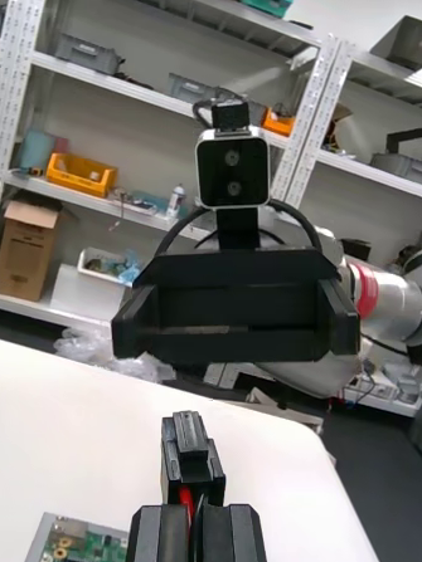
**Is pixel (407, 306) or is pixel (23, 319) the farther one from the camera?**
pixel (23, 319)

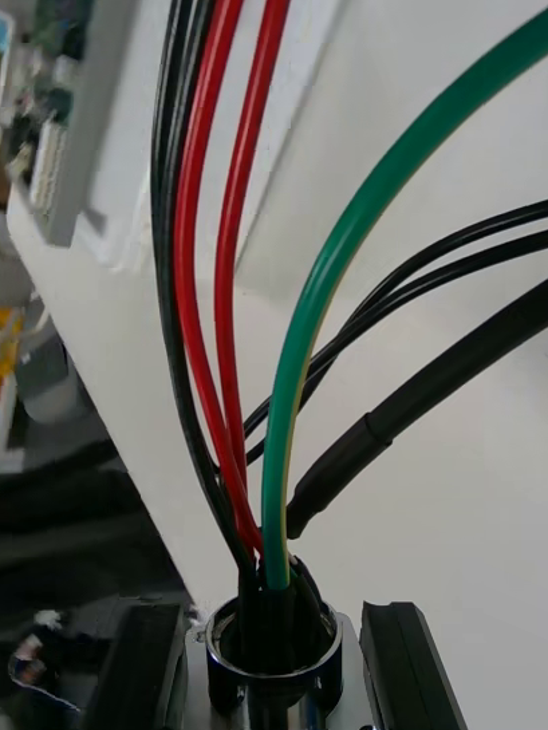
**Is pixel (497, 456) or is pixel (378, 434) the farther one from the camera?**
pixel (497, 456)

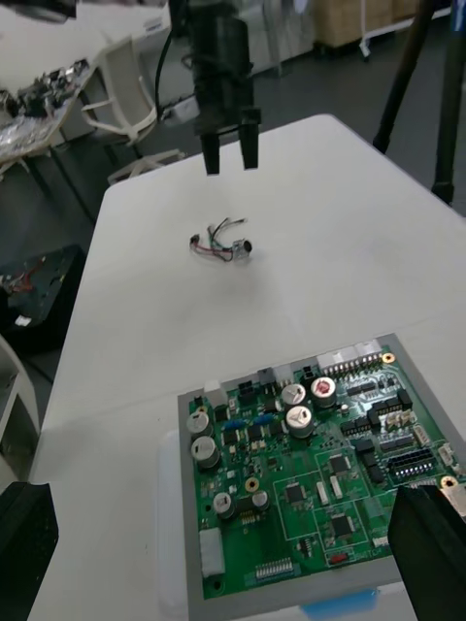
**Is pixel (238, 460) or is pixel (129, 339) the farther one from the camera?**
pixel (129, 339)

